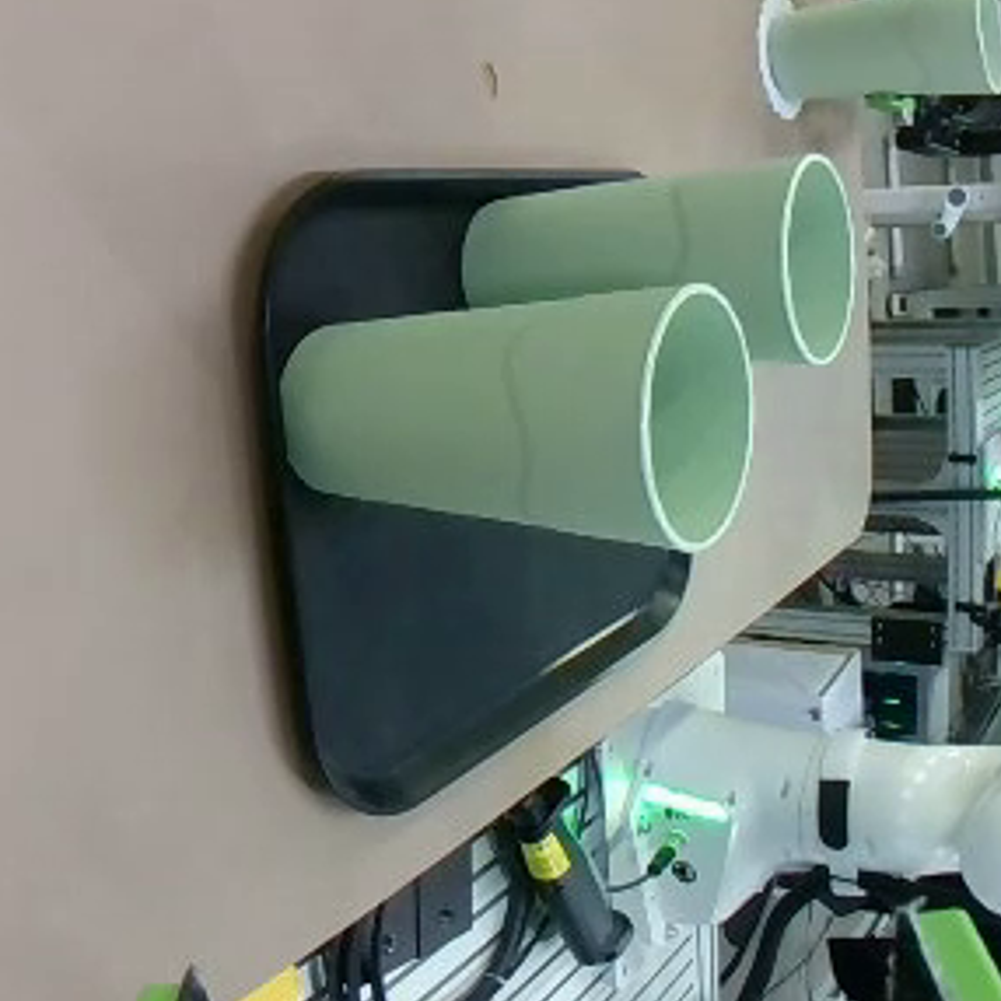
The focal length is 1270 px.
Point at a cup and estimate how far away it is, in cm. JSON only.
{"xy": [761, 232], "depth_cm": 47.1}
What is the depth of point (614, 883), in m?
0.991
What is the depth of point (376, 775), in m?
0.518
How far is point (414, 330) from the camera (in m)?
0.439
